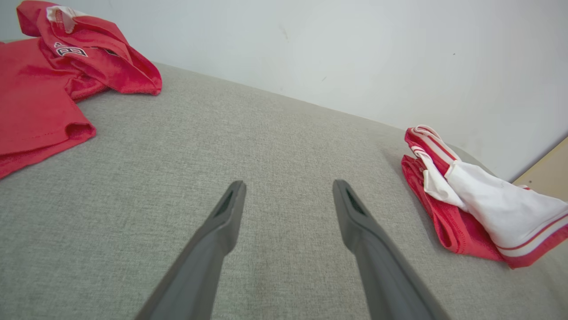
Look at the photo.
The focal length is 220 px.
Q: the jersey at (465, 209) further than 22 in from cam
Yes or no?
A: No.
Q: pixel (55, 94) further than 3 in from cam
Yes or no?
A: Yes.
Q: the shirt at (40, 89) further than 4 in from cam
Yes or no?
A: Yes.
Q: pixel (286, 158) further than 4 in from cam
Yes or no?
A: Yes.
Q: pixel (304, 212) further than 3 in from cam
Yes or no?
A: Yes.
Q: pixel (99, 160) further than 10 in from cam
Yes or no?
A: No.
